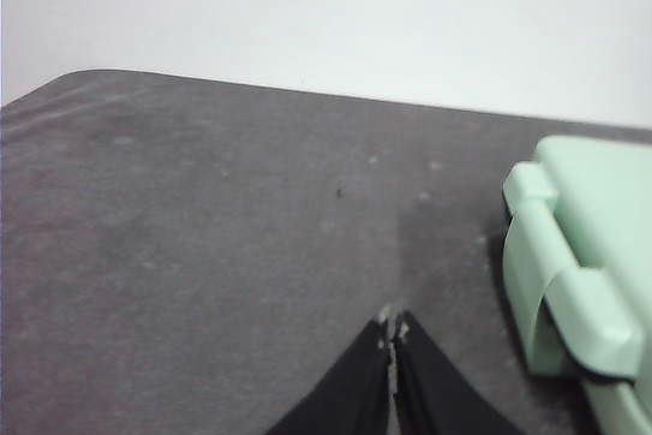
Q1. left or right to line up w/ the lid?
A1. Right.

Q2. Quick check: fingertips to the lid, along the approach axis, how far? (Unit: mm)
A2. 150 millimeters more.

